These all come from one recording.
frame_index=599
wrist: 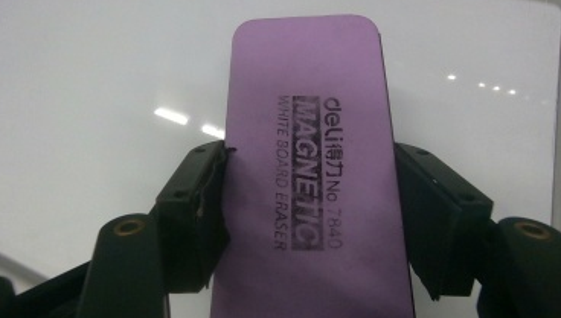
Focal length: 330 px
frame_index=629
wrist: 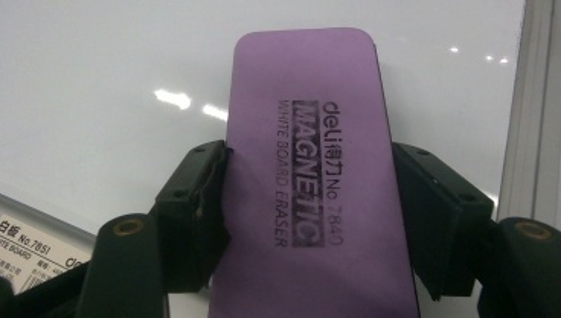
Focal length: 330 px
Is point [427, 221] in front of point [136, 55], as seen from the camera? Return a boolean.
True
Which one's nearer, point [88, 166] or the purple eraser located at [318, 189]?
The purple eraser located at [318, 189].
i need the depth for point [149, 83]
6.0 inches.
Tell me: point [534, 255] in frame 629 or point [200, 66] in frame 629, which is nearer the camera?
Point [534, 255] in frame 629.
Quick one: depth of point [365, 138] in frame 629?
3.5 inches.
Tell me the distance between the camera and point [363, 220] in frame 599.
3.2 inches.
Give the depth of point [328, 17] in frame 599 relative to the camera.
3.8 inches.
